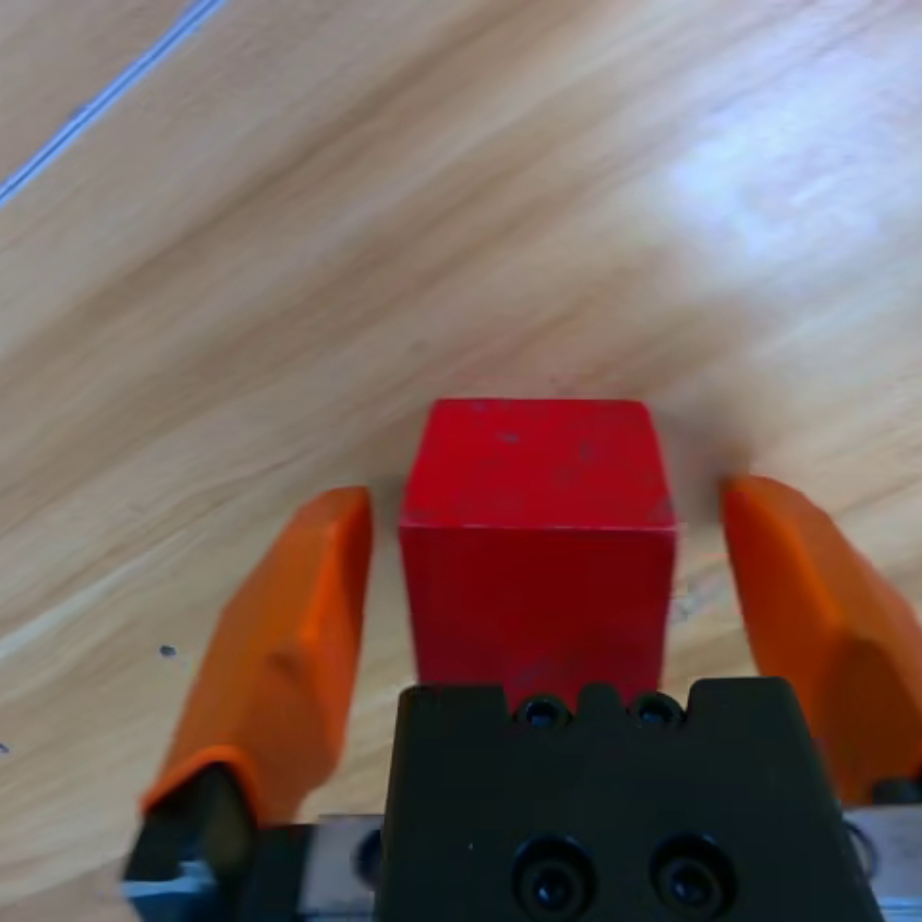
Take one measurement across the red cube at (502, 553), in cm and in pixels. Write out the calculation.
Actual size ~ 4.0 cm
Endpoints: (402, 553), (675, 553)
Size in the image = 675 - 402 = 273 px
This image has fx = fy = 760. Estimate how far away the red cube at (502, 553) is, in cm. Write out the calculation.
Distance from the camera = focal length * actual size / size in the image = 760 * 4.0 / 273 = 11.1 cm
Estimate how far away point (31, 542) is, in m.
0.163
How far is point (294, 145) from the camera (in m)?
0.118
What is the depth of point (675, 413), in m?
0.140
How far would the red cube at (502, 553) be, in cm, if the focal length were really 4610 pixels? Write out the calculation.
Distance from the camera = focal length * actual size / size in the image = 4610 * 4.0 / 273 = 67.5 cm
